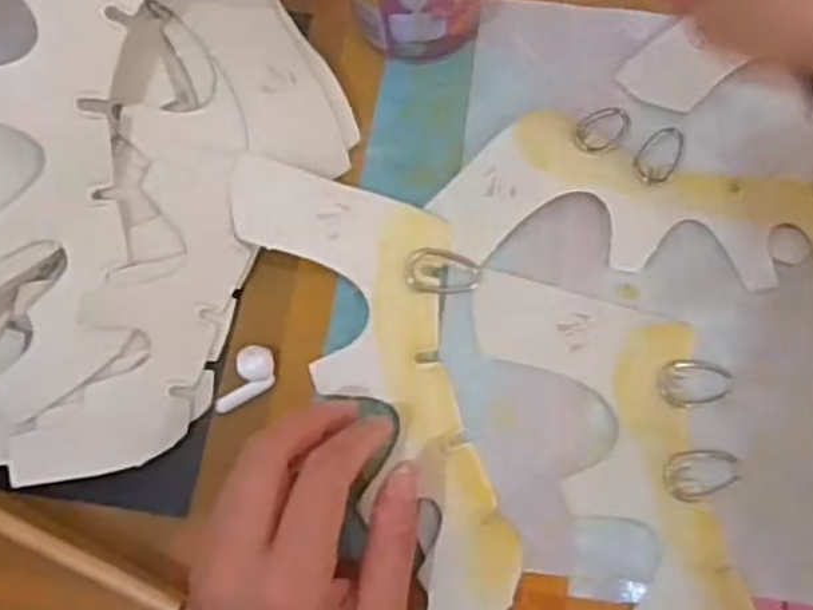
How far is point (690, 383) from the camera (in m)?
0.370
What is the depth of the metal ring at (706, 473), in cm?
36.1
